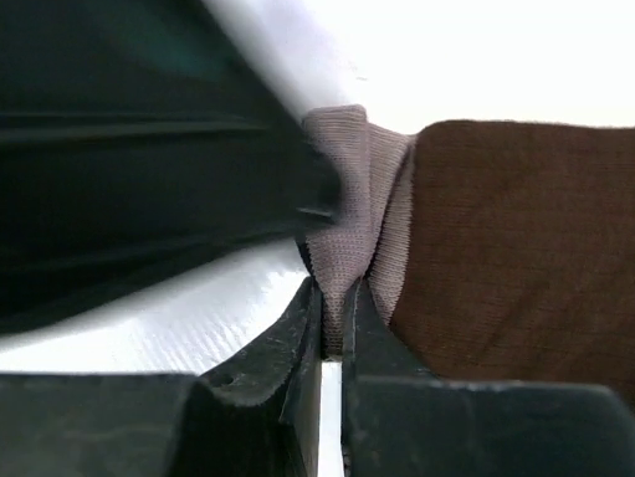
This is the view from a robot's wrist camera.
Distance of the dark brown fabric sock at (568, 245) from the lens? 13 cm
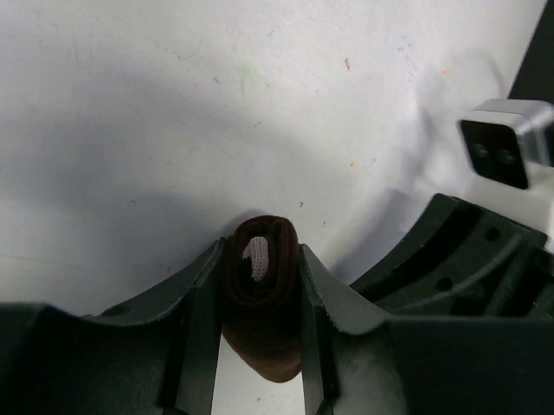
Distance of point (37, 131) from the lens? 10 cm
